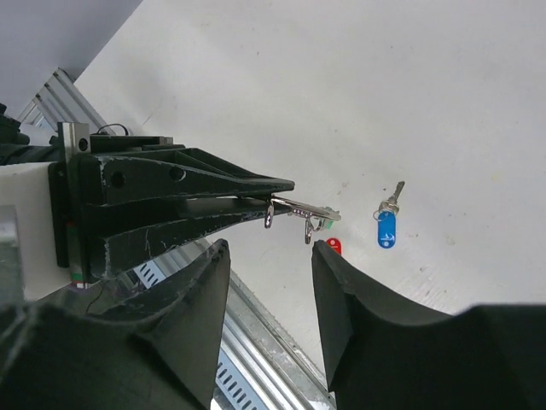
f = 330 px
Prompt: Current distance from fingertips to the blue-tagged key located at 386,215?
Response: approximately 0.324 m

